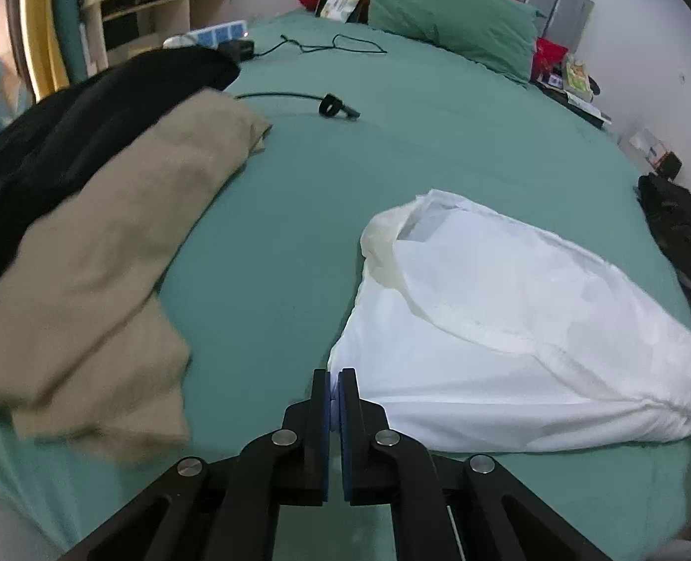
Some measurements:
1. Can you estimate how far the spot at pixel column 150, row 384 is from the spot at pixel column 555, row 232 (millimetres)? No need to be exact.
Roughly 386 mm
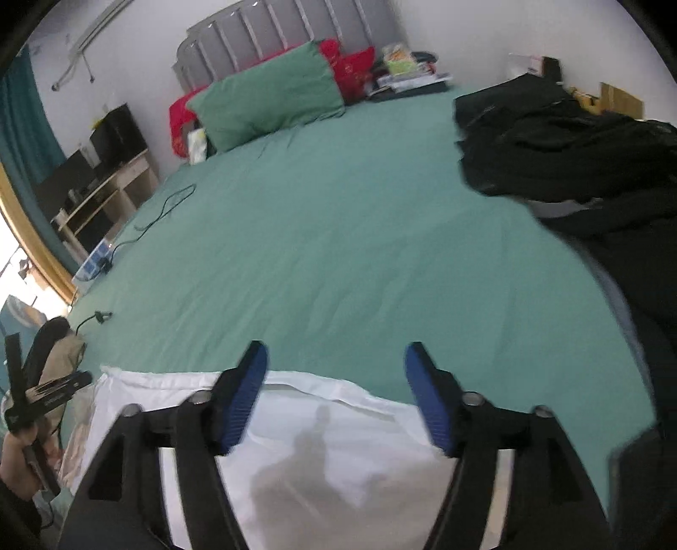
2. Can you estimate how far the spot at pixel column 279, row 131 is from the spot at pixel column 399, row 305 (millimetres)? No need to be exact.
Roughly 954 mm
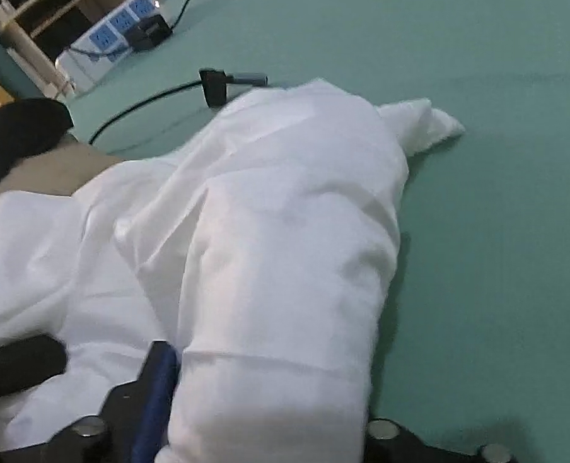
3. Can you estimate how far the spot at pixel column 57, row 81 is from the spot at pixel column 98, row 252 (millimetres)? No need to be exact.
Roughly 1424 mm
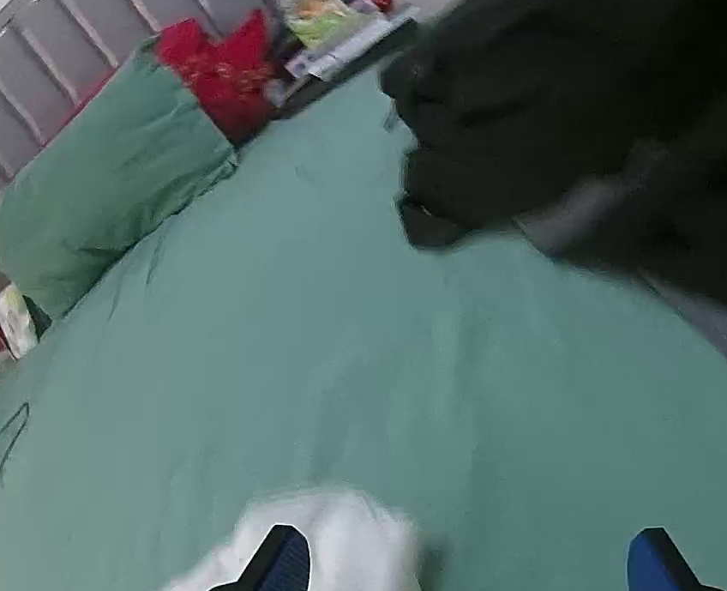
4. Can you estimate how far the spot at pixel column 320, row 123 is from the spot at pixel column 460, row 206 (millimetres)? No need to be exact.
Roughly 580 mm
